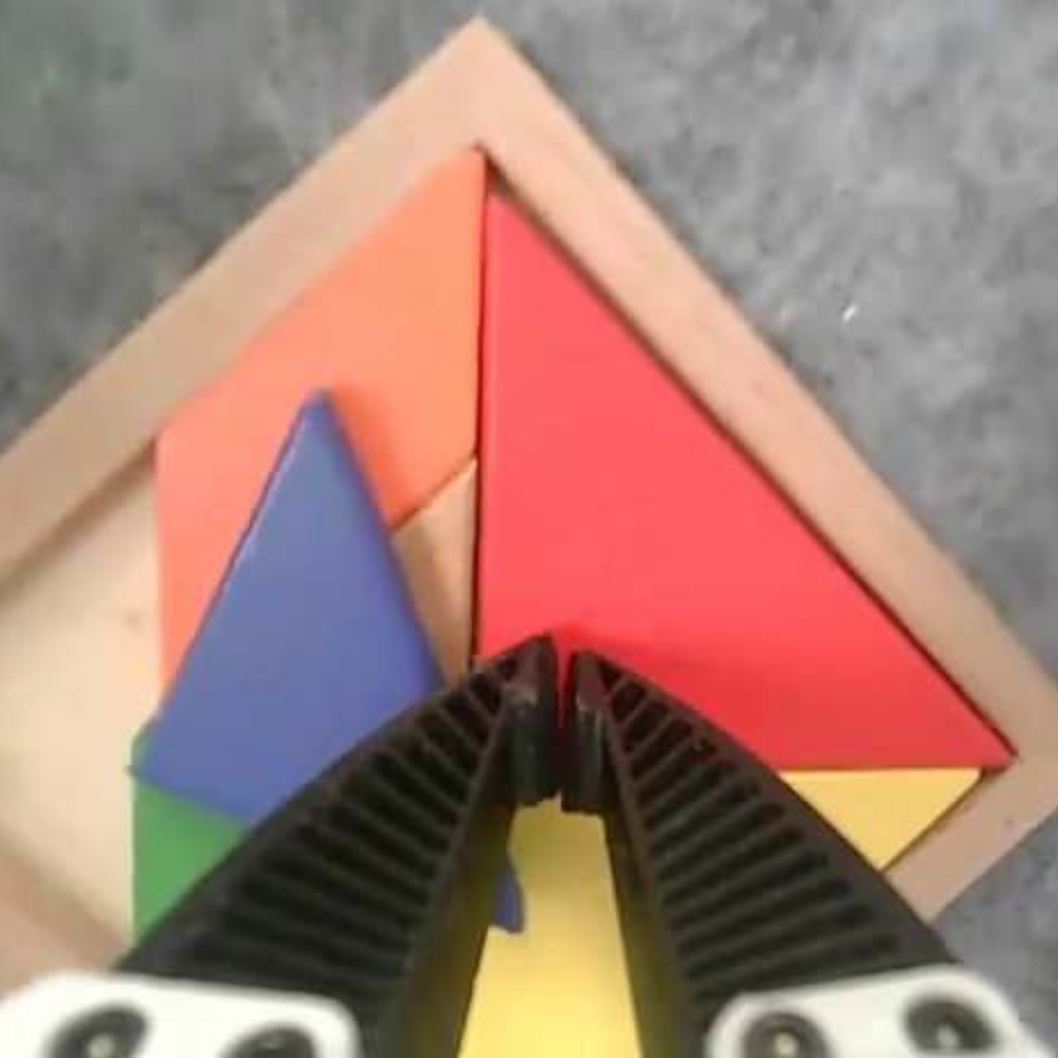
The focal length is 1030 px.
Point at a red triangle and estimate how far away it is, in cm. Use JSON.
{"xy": [633, 537], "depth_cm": 12.4}
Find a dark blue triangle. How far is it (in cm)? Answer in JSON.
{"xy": [308, 656], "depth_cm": 11.5}
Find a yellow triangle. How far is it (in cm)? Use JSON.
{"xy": [553, 995], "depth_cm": 13.3}
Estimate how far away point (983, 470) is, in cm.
13.8
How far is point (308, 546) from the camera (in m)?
0.115
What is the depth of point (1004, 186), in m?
0.133
